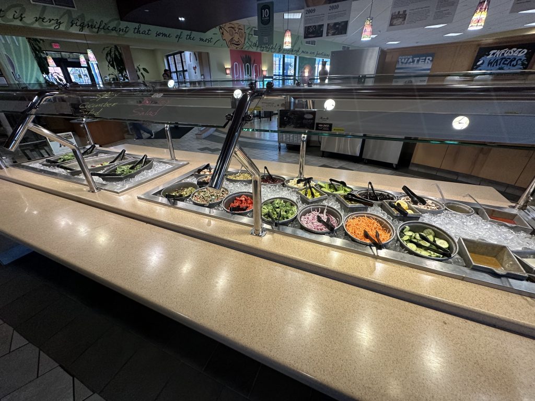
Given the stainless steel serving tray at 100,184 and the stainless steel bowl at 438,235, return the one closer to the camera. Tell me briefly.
The nearer one is the stainless steel bowl.
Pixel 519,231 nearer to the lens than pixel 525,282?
Nope
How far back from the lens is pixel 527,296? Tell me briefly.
Pixel 527,296 sits about 29.3 in away.
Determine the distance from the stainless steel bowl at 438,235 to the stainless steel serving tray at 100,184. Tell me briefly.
It's about 61.4 in.
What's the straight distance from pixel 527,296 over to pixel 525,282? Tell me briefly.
Just about 1.6 in.
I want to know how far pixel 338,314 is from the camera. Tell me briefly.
Looks like 29.8 in.
